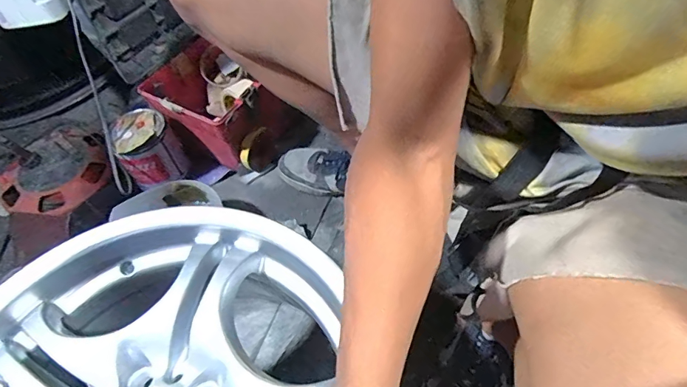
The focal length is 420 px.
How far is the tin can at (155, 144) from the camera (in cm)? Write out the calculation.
Endpoints: (131, 111), (175, 180)
True size ~ 15.0 cm
Apparent size = sqrt((175 - 131)**2 + (180 - 111)**2) = 82 px
Distance = focal length * true size / apparent size = 420 * 15.0 / 82 = 76.8 cm
